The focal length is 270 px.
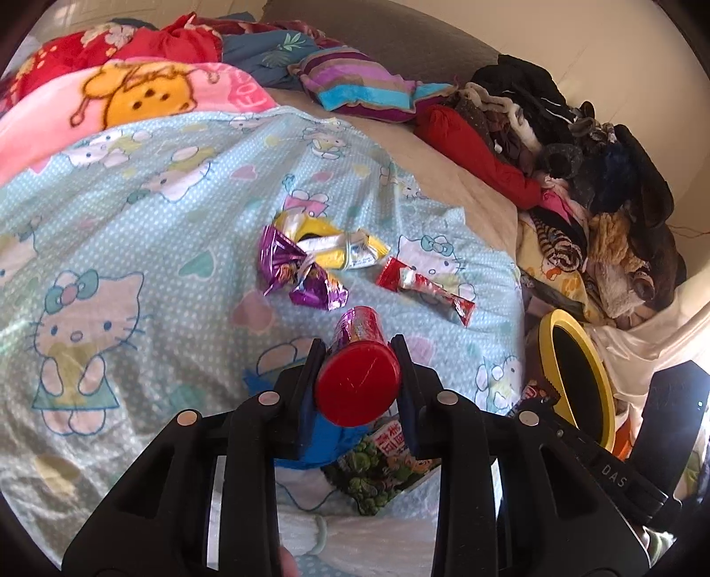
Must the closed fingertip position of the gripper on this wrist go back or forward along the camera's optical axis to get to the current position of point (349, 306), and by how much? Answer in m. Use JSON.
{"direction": "forward", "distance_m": 0.093}

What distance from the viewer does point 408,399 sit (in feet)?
0.27

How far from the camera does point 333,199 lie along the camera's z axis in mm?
306

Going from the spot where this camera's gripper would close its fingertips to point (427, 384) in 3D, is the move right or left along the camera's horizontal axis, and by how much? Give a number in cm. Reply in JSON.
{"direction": "right", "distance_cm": 2.5}

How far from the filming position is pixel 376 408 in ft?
0.29

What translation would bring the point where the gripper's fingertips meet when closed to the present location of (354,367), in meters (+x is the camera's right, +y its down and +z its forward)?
(0.000, -0.007, -0.043)

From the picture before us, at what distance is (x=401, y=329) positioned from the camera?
0.740ft

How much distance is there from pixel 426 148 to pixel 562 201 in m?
0.57

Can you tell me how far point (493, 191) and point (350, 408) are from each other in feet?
2.86

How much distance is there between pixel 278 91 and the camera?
595 mm

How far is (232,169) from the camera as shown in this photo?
0.858 feet

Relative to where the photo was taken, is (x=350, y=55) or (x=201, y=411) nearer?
(x=201, y=411)

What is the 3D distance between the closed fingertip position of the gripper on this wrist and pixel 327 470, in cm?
7.6

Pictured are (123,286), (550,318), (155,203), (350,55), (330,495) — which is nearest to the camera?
(330,495)

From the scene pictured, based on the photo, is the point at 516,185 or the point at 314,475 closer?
the point at 314,475

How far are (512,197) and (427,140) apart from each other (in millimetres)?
354

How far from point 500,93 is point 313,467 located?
1234 mm

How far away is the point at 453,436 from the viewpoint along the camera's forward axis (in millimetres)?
61

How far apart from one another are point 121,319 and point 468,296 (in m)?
0.34

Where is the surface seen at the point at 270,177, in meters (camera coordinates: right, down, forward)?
(-0.092, -0.115, 0.273)

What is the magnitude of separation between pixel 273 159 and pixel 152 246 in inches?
7.35

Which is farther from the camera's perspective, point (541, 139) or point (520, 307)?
point (541, 139)

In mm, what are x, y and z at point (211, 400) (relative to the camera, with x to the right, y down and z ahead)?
(-84, 69, 134)

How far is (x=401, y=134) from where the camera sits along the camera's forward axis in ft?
2.31

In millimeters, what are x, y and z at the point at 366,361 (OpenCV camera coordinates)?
(4, 26, 87)

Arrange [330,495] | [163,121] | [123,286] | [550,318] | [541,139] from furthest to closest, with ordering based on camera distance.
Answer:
[541,139] > [550,318] > [163,121] > [123,286] > [330,495]

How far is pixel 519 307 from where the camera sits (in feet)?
1.17
